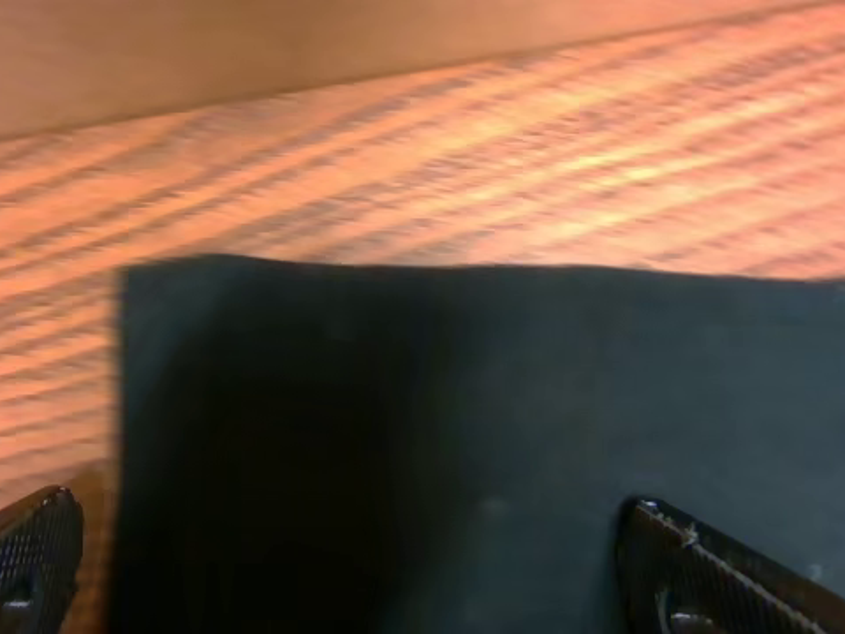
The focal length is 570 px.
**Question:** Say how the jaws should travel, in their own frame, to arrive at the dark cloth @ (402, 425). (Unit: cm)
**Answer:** right 1.0 cm, up 0.6 cm, forward 1.8 cm

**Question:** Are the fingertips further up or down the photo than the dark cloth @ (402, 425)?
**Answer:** down

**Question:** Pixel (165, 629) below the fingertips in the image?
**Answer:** yes

